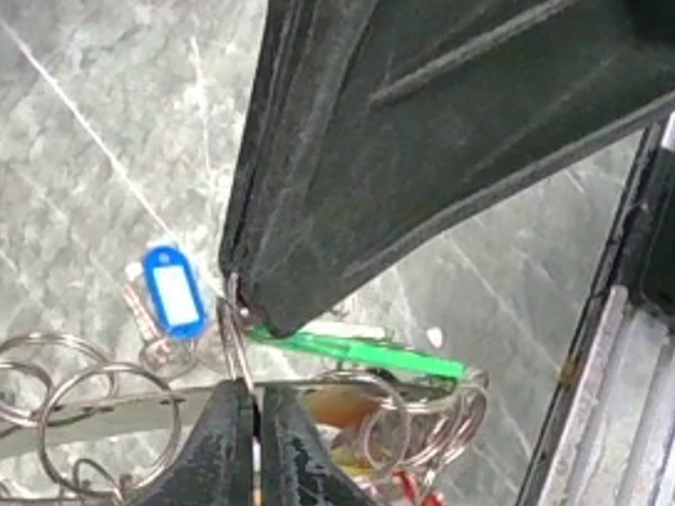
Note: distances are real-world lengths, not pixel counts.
Straight-line distance, the spot at x=569, y=343 to the spot at x=378, y=159: 42.7 cm.
When the spot at x=378, y=159 and the spot at x=31, y=97 are compared by distance to the camera, the closer is the spot at x=378, y=159.
The camera sees the spot at x=189, y=212 at a depth of 48.8 cm.
Comparing the spot at x=294, y=209 with the spot at x=569, y=343, the nearer to the camera is the spot at x=294, y=209.
Straight-line distance, the spot at x=294, y=209 to the spot at x=249, y=231: 0.8 cm.
